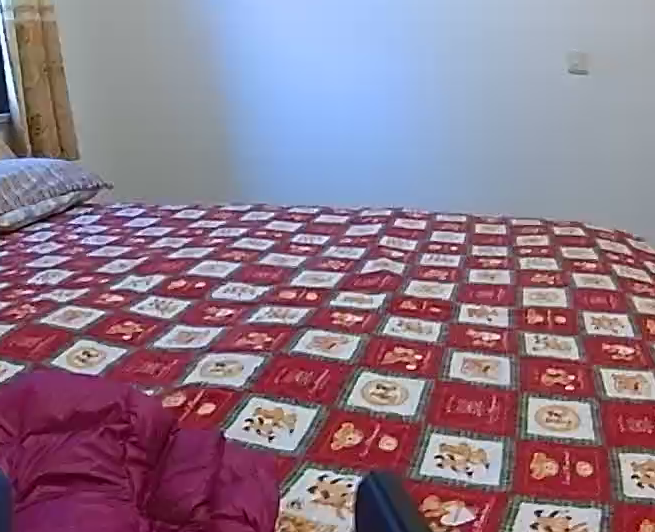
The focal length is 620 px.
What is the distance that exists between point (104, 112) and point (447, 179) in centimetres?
153.0

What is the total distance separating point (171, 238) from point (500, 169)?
4.964 ft

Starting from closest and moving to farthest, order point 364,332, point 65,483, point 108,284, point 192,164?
point 65,483, point 364,332, point 108,284, point 192,164

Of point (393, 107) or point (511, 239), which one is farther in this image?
point (393, 107)

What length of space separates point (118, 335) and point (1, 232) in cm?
88.1

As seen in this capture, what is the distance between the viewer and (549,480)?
0.510m

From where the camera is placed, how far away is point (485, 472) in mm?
531

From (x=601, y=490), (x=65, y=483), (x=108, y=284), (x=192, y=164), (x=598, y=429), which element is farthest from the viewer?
(x=192, y=164)

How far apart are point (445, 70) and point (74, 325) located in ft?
6.326

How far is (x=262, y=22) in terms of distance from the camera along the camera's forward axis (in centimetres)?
239.4

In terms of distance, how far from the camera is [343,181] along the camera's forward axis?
252.4 centimetres

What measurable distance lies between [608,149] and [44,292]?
217.0cm

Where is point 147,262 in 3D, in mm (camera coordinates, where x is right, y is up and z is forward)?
(-345, 8, 1144)

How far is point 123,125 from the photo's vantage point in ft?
8.535

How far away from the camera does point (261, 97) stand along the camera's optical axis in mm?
2486

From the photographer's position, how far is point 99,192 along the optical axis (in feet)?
6.374

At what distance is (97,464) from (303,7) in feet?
7.554

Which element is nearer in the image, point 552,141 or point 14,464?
point 14,464

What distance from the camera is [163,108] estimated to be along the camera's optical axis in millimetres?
2556

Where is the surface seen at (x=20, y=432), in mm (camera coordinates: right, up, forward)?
(-222, -122, 397)

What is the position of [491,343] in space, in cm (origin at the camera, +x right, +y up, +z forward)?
(22.1, -9.8, 79.5)

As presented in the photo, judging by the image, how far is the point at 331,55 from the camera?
2393 millimetres

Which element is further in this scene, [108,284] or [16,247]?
[16,247]
